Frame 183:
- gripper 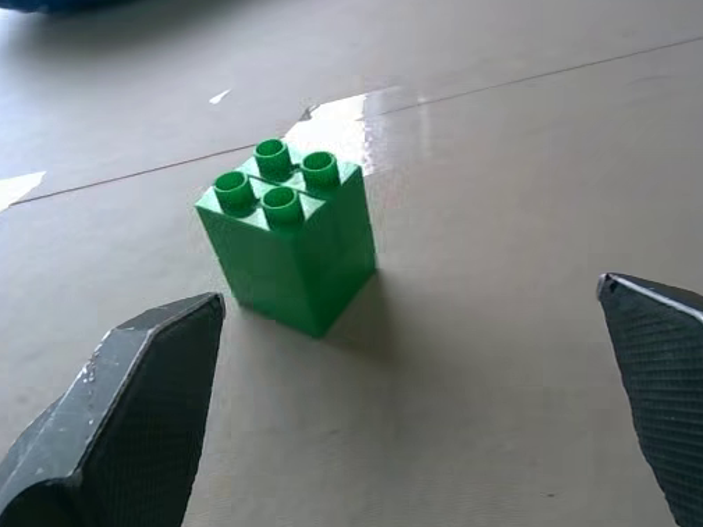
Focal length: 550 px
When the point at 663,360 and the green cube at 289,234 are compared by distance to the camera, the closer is the point at 663,360.
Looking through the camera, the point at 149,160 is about 266mm away.
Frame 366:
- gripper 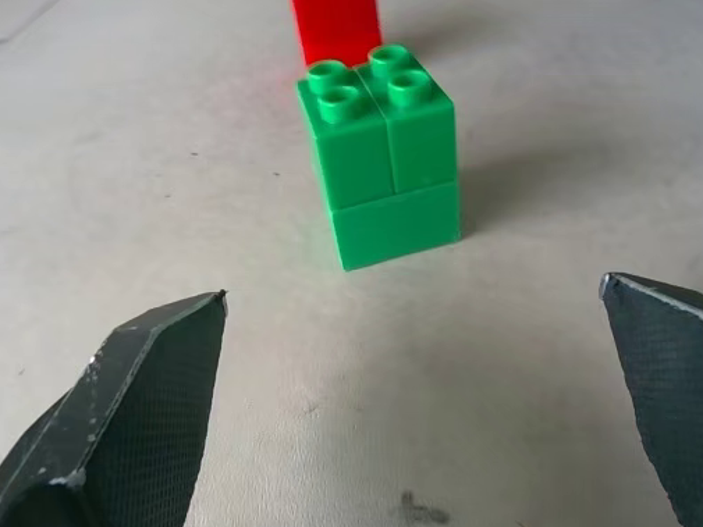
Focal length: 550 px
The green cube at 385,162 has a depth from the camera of 136mm.
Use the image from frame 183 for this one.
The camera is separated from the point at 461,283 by 172mm.
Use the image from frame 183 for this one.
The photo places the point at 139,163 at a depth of 265mm.
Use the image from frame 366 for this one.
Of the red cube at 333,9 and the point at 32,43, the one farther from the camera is the point at 32,43.
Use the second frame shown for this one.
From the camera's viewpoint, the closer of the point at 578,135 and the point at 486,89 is the point at 578,135.
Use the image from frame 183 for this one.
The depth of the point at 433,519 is 119mm.
